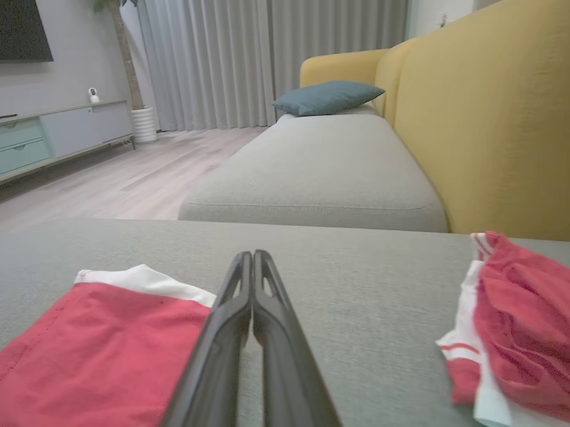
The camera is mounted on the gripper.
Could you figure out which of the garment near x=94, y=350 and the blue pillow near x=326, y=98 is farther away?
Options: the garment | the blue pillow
the blue pillow
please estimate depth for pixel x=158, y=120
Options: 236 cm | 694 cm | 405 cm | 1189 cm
405 cm
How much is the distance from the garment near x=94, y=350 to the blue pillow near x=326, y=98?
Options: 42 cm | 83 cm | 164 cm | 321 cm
164 cm
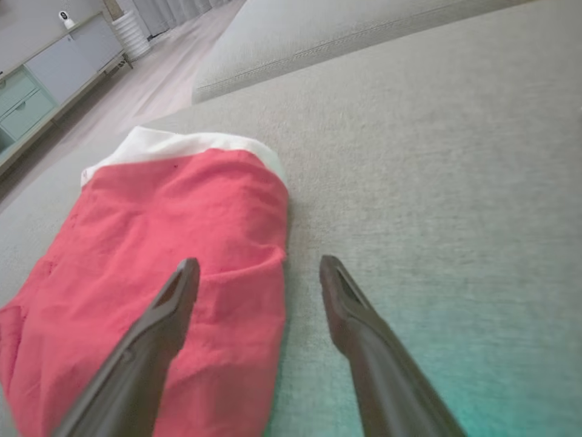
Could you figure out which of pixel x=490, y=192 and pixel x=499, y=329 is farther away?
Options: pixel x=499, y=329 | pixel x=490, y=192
pixel x=490, y=192
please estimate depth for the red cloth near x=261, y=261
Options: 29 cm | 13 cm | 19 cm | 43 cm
13 cm
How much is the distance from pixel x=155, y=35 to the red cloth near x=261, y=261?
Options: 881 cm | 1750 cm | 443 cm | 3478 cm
443 cm
